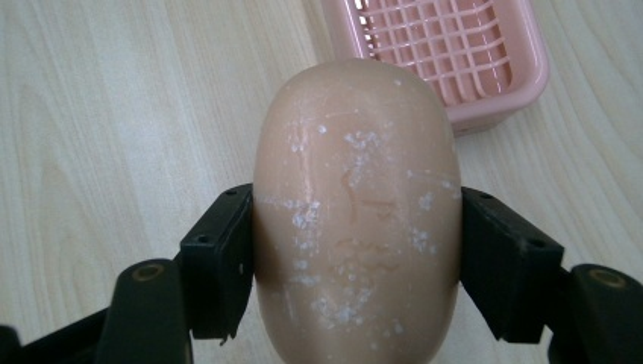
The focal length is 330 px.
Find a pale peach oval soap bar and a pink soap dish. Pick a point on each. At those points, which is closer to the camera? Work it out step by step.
Pale peach oval soap bar: at (358, 208), depth ≈ 6.9 cm
Pink soap dish: at (464, 41), depth ≈ 15.9 cm
Depths: 6.9 < 15.9
Closer: pale peach oval soap bar
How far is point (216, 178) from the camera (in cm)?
16.8
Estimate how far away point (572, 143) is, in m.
0.175
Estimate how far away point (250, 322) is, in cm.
16.1
